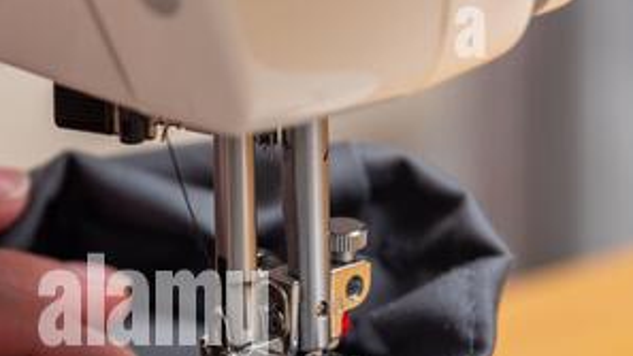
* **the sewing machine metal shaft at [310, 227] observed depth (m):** 0.488
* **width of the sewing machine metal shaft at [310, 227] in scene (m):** 0.007
